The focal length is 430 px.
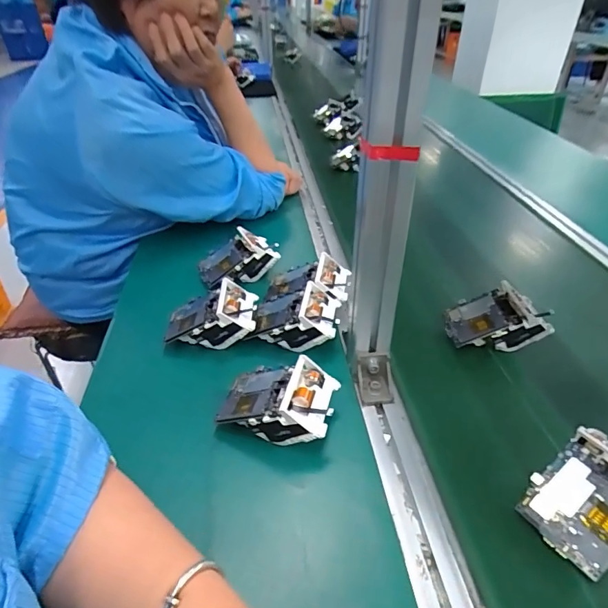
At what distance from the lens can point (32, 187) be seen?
72.6 centimetres

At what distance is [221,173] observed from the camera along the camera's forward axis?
0.740 metres

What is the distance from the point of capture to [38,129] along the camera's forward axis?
679 millimetres

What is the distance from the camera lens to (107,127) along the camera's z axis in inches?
25.12

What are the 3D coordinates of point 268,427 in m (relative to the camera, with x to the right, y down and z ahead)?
(-0.034, 0.117, 0.410)

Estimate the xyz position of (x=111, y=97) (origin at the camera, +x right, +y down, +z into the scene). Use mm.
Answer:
(-280, -300, 627)

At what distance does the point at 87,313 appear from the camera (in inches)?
34.55

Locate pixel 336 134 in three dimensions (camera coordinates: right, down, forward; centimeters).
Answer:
(9.8, -50.7, 128.8)

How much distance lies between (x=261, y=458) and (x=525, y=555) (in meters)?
0.238

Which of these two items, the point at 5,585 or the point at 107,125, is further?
the point at 107,125

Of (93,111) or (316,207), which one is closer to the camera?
(93,111)

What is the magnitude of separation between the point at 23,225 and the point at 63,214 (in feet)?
0.258

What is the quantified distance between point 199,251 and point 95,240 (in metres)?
0.209

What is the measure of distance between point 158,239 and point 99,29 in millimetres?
325

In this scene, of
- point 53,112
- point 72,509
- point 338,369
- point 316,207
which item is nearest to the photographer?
point 72,509

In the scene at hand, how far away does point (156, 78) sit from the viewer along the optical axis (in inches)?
27.72

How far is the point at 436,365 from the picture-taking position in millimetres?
549

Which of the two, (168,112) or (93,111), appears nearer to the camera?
(93,111)

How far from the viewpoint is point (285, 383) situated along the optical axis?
426 mm

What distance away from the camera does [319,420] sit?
411 mm

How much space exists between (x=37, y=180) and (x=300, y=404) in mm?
611

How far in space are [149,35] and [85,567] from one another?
2.420 feet

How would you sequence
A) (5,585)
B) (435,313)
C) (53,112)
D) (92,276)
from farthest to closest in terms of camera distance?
(92,276) > (53,112) > (435,313) > (5,585)
